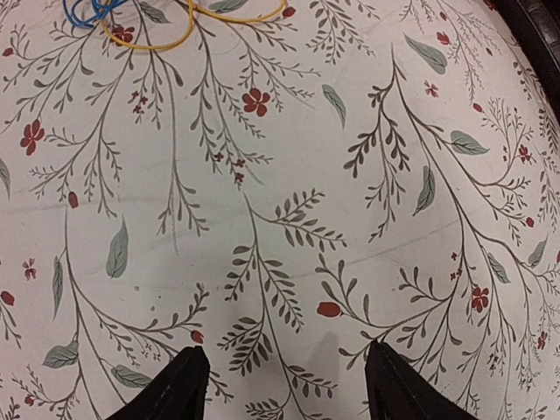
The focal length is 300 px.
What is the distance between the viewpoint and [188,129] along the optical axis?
129 mm

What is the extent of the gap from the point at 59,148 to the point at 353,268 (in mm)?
156

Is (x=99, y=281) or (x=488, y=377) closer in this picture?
(x=99, y=281)

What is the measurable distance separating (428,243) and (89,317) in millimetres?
170

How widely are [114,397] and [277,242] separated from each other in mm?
114

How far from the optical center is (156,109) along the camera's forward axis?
12.8 cm

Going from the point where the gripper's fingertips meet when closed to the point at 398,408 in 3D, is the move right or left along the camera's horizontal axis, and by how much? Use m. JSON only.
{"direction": "right", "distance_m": 0.032}

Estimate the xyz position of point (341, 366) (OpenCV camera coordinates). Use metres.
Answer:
(0.029, 0.075, 0.127)

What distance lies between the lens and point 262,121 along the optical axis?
0.13 m

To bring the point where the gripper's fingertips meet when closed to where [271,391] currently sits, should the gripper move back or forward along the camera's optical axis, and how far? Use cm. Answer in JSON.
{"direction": "forward", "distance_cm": 2.8}

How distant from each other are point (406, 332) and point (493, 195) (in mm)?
97

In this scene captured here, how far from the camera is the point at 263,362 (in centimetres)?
12.2

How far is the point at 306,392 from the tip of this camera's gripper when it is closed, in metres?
0.05

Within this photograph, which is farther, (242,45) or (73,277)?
(242,45)

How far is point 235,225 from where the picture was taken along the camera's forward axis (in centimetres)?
12.8

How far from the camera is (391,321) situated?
0.13m

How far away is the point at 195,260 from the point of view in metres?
0.12

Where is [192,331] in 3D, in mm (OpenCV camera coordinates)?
(-39, 54, 120)

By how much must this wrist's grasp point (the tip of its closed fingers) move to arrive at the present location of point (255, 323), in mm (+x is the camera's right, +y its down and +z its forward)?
(-13, -2, 31)

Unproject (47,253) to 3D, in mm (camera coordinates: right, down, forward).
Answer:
(-114, 22, 114)

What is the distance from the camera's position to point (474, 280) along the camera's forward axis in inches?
5.55

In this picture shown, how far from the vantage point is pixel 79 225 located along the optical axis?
11.8 centimetres

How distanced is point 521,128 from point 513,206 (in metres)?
0.06

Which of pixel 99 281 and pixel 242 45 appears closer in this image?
pixel 99 281

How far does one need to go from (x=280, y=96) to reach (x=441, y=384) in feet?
0.59
